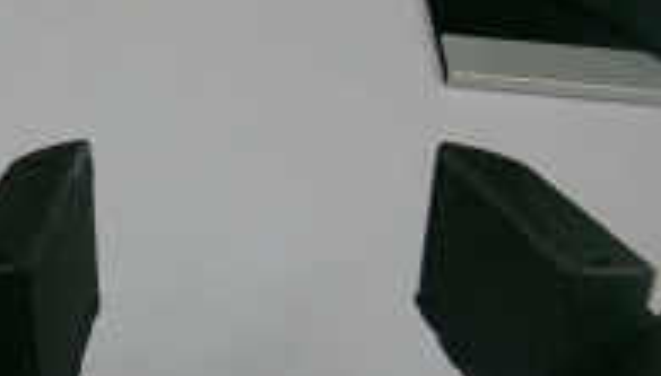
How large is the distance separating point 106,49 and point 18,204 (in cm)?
23.3

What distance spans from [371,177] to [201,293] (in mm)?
81

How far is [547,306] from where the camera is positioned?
0.083 metres

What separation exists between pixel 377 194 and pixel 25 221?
0.191m

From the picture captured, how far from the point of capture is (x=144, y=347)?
20.5 centimetres

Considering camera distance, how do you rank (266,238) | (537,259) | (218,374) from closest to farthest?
(537,259) < (218,374) < (266,238)

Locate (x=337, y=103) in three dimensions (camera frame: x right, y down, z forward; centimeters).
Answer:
(0.1, -3.4, 30.1)

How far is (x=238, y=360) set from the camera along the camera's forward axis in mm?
207

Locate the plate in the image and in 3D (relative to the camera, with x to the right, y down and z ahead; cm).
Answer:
[486, 5], at (7.1, -8.5, 36.4)

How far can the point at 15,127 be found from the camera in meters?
0.262

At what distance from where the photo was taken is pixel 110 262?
0.738ft

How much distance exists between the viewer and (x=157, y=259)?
22.9 centimetres

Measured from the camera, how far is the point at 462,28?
346mm

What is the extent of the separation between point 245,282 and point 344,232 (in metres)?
0.041

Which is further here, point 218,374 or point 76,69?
point 76,69

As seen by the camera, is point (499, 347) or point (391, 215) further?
point (391, 215)

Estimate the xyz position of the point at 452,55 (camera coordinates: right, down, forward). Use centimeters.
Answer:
(5.0, -5.6, 33.0)

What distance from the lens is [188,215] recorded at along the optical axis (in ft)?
0.802
